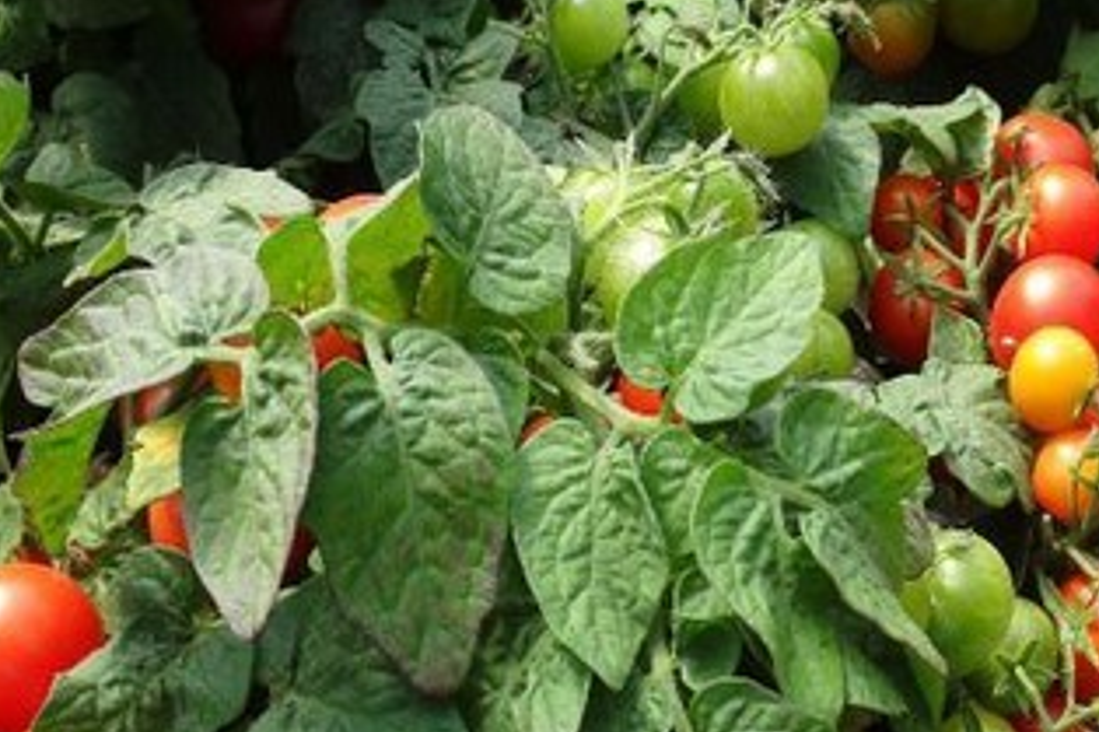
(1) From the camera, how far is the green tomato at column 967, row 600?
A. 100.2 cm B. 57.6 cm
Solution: B
